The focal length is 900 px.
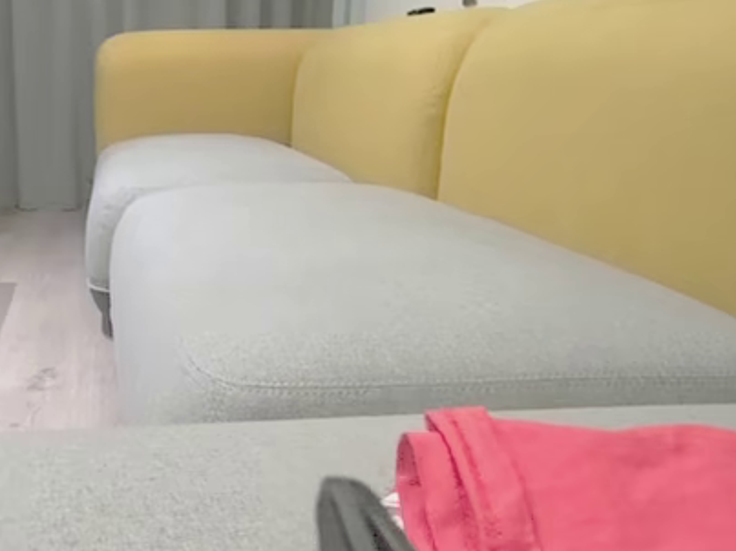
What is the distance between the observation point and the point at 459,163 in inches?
68.15

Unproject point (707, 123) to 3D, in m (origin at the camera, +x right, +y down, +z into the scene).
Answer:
(0.346, -0.153, 1.089)

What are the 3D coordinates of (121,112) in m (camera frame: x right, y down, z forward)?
(-0.758, -0.515, 2.799)

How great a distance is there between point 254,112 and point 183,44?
0.971ft

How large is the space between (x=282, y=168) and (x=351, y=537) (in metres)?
1.97

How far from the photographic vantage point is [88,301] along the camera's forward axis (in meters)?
2.16

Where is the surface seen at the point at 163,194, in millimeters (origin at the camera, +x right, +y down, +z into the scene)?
(-341, -141, 1520)

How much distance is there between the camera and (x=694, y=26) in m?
1.15

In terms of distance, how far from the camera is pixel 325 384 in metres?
0.69

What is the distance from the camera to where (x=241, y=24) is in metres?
3.68

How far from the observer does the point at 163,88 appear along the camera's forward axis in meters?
2.80

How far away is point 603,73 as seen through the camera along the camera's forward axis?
1297 millimetres

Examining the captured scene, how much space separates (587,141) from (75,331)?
1.12 m

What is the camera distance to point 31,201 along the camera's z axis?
354.7 centimetres

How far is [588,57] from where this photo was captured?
4.393 ft
